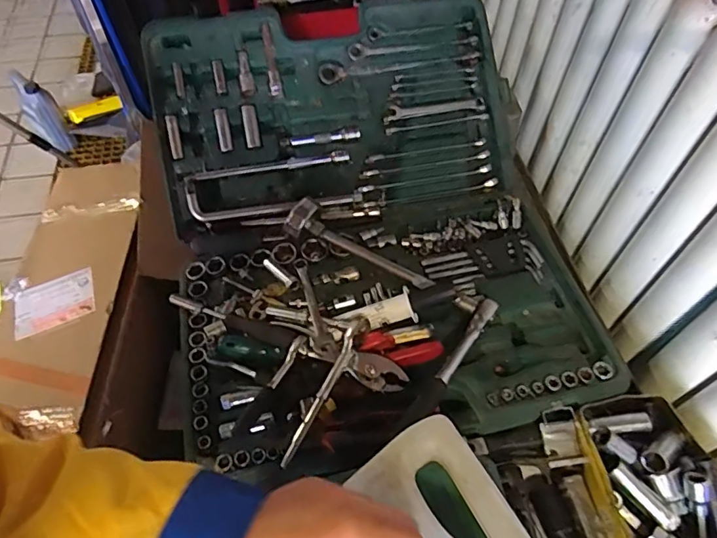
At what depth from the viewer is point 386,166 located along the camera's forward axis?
830mm

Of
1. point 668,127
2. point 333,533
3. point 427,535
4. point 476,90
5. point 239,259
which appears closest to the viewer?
point 333,533

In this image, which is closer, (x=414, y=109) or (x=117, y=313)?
(x=414, y=109)

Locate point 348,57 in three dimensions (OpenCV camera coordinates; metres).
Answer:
(-0.016, -0.336, 0.824)

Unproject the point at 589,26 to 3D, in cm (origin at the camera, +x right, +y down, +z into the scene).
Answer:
(32.7, -34.3, 73.5)

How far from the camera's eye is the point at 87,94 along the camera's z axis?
8.262ft

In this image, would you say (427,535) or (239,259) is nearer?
(427,535)

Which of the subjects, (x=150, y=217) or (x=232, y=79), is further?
(x=150, y=217)

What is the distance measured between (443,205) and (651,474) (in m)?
0.448

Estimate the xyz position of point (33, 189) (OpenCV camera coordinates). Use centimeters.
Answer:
(-133.4, -32.4, 213.1)

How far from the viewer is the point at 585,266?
0.829 meters

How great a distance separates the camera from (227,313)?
2.243 ft

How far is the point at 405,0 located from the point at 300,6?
0.719 meters

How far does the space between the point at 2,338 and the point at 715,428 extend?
4.045 feet

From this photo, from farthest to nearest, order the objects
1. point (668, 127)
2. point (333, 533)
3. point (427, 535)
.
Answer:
1. point (668, 127)
2. point (427, 535)
3. point (333, 533)

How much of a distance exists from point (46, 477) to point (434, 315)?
490 mm

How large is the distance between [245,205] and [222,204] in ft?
0.112

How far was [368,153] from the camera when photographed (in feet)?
2.721

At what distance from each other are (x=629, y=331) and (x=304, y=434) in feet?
1.608

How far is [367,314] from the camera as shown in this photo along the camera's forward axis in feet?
2.143

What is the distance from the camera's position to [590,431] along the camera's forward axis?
60.5cm

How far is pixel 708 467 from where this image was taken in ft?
1.827

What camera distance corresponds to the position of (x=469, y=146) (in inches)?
33.48
